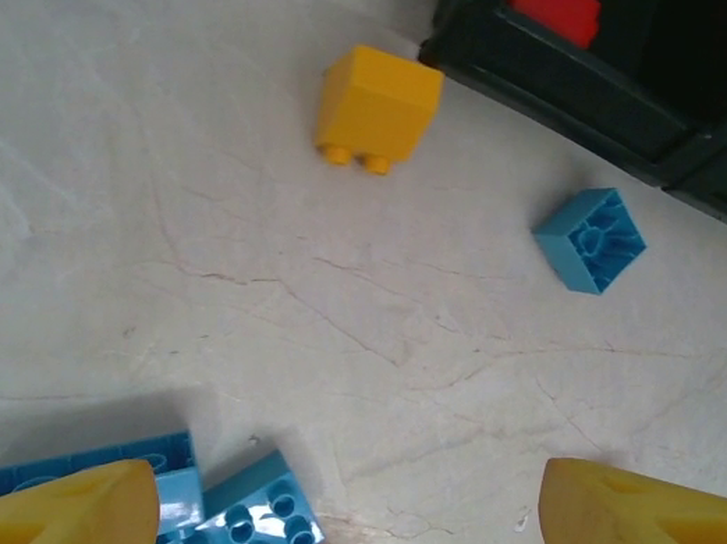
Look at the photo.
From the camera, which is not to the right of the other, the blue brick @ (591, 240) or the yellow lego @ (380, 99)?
the yellow lego
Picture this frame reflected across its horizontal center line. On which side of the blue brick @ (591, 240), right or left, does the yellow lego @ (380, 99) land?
left
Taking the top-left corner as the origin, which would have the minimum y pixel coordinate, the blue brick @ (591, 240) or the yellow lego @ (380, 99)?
the yellow lego
